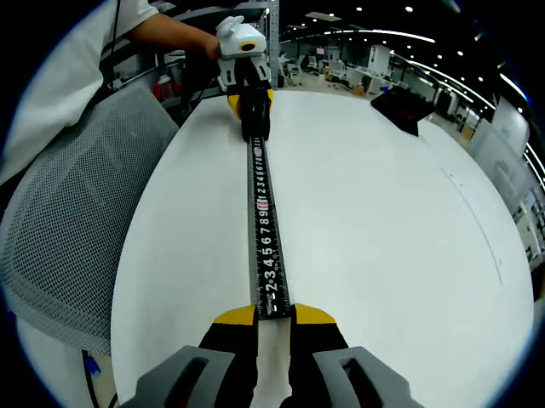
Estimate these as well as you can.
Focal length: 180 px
**Question:** At what distance from the camera does point (135, 145) appear (centimeters)? Roughly is fine. Number only.
**Answer:** 23

**Question:** How do point (393, 337) and point (143, 169) compare, which is closer to the camera?
**Answer:** point (393, 337)

**Question:** distance point (393, 337) and point (143, 169)
(Unit: centimeters) Roughly is fine. Number only.
**Answer:** 40

**Question:** How far back from the lens is point (265, 364) (centimeters)? Roughly is fine. Number only.
**Answer:** 10

